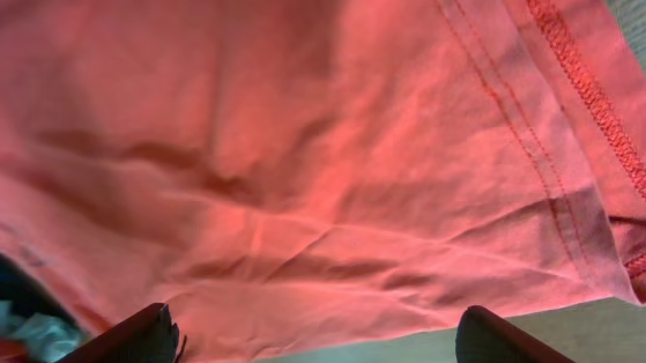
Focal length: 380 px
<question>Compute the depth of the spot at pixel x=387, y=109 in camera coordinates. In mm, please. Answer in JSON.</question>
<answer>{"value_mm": 174}</answer>
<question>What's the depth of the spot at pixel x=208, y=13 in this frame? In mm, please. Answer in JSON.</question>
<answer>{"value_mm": 186}</answer>
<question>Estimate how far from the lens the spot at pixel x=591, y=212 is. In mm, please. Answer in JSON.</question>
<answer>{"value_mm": 166}</answer>
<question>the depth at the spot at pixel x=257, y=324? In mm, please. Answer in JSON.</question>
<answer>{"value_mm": 345}</answer>
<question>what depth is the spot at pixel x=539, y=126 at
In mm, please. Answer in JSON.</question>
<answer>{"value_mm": 155}</answer>
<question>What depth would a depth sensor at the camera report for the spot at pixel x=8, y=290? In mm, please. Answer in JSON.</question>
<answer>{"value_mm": 553}</answer>
